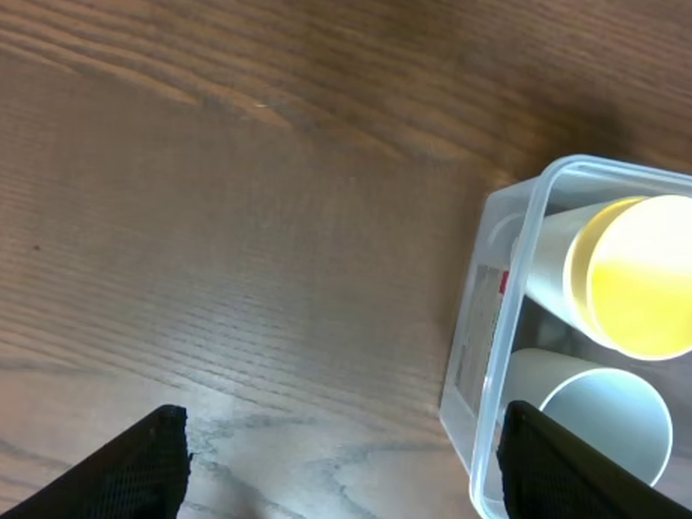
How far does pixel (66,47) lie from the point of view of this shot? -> 0.294 m
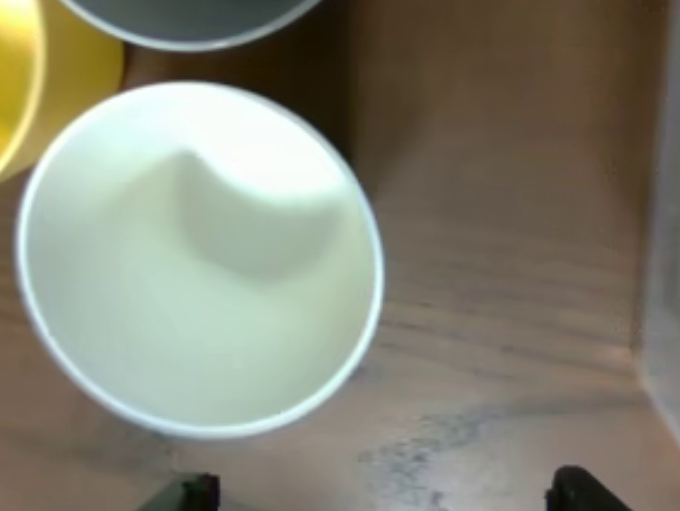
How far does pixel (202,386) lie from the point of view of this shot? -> 0.193 m
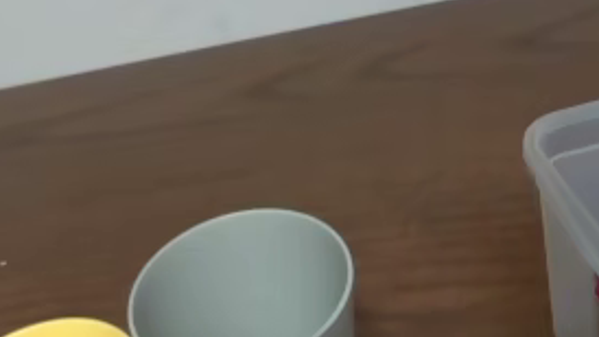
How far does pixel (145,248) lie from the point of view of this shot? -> 0.402 m
